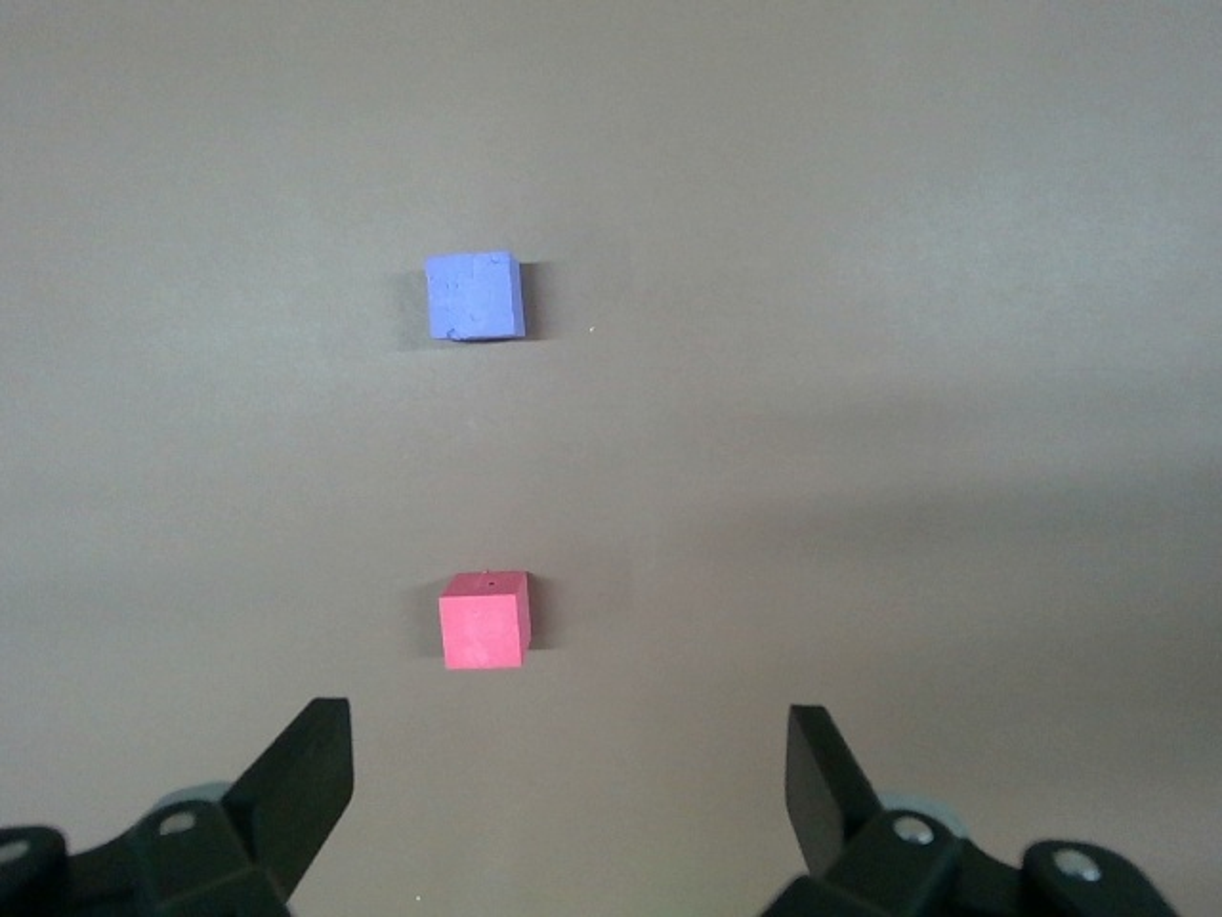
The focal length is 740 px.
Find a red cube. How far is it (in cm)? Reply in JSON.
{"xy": [482, 625], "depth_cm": 56.8}
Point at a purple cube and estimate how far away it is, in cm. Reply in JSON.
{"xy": [474, 297], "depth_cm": 53.2}
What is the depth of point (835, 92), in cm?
56.3
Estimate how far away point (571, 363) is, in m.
0.595
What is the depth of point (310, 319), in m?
0.590
